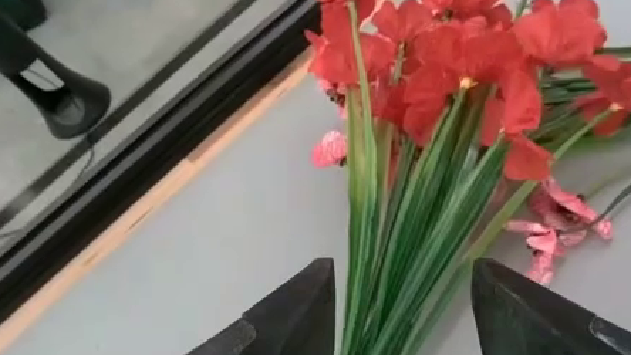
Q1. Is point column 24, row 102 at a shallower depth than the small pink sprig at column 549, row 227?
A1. no

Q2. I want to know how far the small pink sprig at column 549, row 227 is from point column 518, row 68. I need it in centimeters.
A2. 6.5 cm

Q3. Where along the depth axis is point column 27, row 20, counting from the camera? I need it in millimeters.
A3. 2299 mm

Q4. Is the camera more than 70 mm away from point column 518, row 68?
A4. yes

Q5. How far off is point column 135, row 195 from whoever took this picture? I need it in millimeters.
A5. 246 mm

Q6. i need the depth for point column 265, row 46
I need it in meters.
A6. 0.261 m

